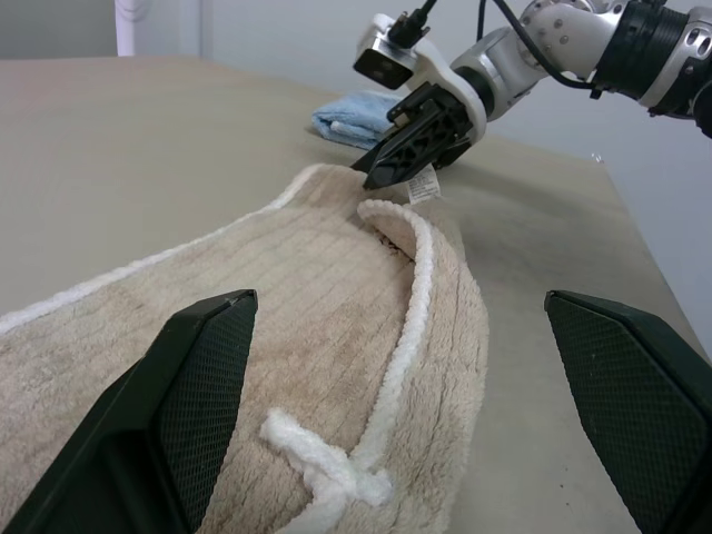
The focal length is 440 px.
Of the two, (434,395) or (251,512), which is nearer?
(251,512)

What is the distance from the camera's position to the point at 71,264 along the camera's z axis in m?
0.226

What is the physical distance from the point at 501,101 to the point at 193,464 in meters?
0.349

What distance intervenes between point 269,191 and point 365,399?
0.217m

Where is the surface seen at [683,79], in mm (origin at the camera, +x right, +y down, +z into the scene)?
(216, -127, 288)

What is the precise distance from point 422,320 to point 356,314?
0.110ft

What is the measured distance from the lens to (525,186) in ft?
1.601

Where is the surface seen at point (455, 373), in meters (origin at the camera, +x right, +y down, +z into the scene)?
(0.043, 0.045, 0.194)

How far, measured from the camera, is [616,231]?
1.376ft

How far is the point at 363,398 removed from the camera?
17.6cm

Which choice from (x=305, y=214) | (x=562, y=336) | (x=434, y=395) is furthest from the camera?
(x=305, y=214)

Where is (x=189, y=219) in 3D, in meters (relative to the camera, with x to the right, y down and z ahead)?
(-0.109, -0.034, 0.286)

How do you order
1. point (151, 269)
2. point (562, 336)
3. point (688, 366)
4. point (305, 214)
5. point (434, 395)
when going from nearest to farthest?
point (688, 366), point (562, 336), point (434, 395), point (151, 269), point (305, 214)

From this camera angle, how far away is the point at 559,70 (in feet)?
1.075

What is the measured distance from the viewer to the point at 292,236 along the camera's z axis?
11.28 inches

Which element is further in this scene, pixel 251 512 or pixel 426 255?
pixel 426 255

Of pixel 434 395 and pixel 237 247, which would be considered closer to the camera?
pixel 434 395

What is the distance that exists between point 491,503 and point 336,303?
0.117 metres

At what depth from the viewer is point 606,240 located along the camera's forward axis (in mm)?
394

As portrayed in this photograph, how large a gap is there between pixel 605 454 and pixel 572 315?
0.090 ft

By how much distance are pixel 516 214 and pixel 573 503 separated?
0.293 meters

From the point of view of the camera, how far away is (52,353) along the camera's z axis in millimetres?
171

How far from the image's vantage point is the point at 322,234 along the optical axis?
0.971 ft
